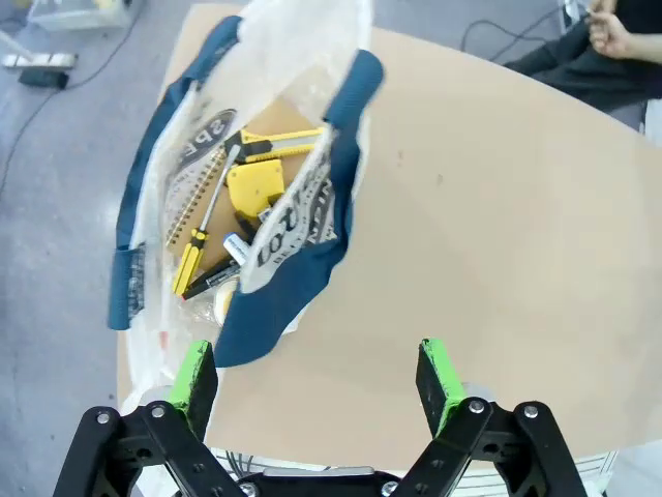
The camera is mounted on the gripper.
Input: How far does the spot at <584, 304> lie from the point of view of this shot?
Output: 45.9 cm
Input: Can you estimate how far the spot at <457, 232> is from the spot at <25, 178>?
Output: 173.8 cm
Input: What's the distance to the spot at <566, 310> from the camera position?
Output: 45.8 cm
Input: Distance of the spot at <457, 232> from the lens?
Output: 45.0 cm
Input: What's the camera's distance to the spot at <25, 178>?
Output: 124.5 cm
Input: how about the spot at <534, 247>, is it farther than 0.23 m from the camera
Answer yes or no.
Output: yes
